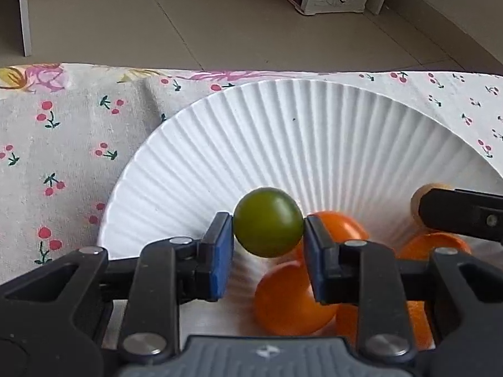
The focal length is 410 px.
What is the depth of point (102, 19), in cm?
86.2
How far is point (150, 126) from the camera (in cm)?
21.8
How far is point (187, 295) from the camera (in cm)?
10.2
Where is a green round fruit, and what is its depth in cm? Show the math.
Location: (269, 224)
Edge pixels: (268, 187), (268, 257)
Span in the image = 257 - 187 = 70 px
Physical span ~ 2.6 cm
Depth = focal length * physical span / span in the image = 410 * 2.6 / 70 = 15.2 cm
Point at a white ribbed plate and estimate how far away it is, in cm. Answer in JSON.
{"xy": [346, 148], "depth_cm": 21.7}
